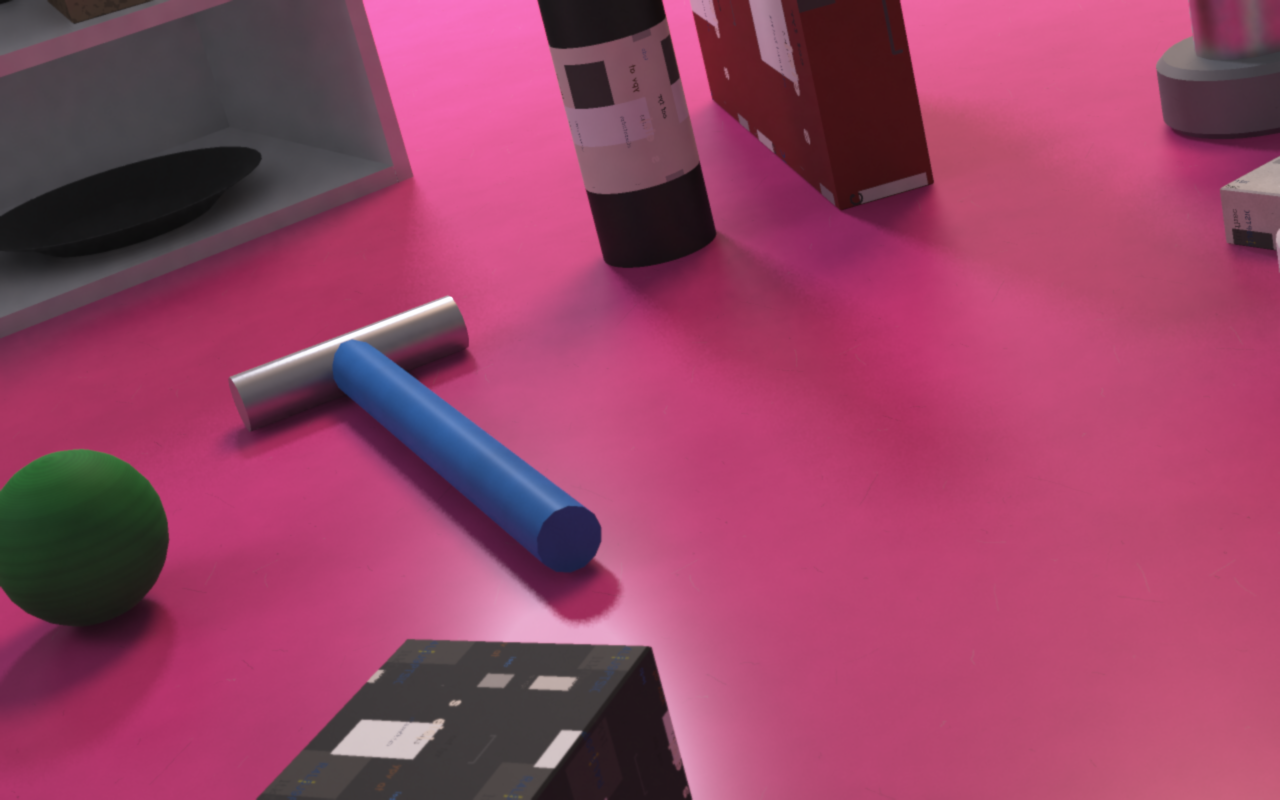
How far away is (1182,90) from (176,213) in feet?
1.982

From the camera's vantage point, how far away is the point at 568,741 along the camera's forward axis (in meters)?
0.463

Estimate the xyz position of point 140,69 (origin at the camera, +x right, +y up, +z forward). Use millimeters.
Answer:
(-369, 244, 1451)

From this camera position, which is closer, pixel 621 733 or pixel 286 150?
pixel 621 733

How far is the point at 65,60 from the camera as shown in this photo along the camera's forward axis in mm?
1420

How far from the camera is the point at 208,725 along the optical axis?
653 mm

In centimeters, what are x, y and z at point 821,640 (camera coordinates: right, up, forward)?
(5.6, -7.5, 61.0)

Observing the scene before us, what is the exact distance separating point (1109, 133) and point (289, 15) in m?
0.572

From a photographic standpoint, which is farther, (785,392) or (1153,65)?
(1153,65)

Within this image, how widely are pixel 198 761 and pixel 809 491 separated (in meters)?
0.233

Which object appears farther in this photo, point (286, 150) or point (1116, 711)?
point (286, 150)

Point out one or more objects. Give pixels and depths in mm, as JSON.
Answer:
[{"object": "hammer", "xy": [425, 424], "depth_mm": 793}]

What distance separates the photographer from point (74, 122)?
1433mm

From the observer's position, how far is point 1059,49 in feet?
3.879

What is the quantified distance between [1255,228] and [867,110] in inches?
9.04

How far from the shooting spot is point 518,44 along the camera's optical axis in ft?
5.202

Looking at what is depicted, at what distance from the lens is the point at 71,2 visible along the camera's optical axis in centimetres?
115.9

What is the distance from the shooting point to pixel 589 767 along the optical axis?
46.6 cm
